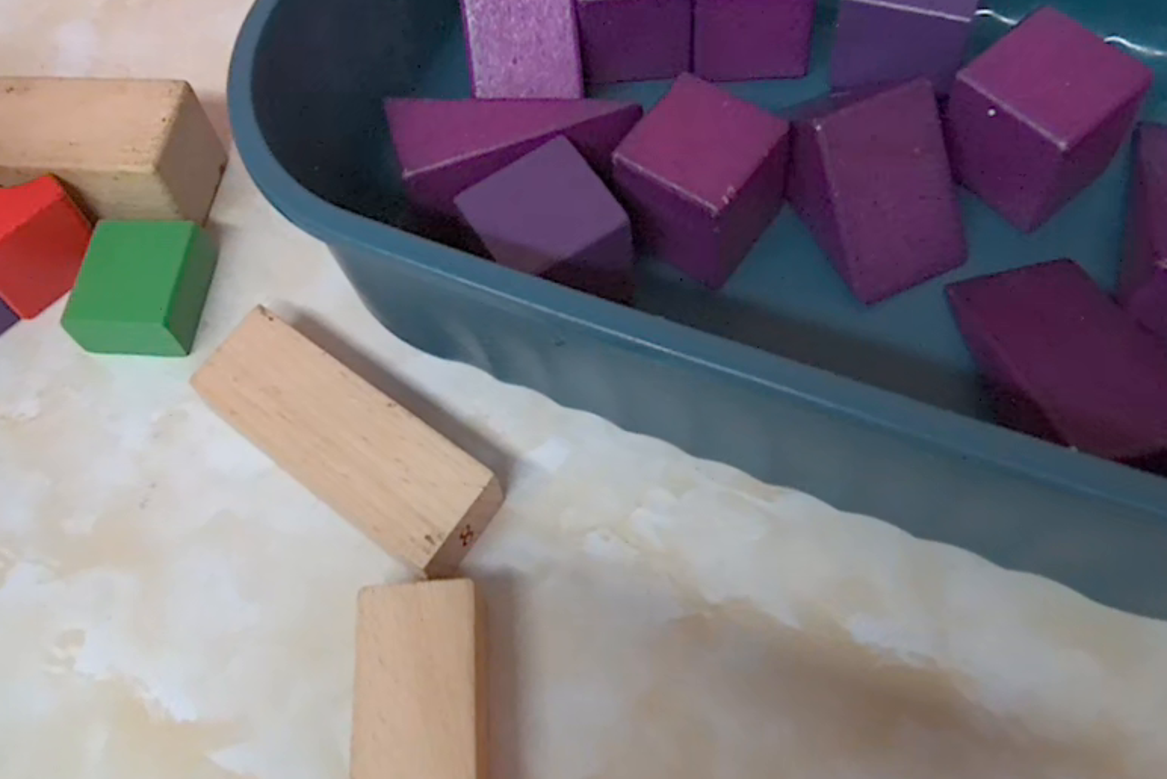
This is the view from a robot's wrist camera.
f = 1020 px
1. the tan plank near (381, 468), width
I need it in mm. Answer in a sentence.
Side to side, the width of the tan plank near (381, 468) is about 26mm.
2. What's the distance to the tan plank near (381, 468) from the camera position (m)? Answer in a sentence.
From the viewpoint of this photo, the tan plank near (381, 468) is 0.221m away.
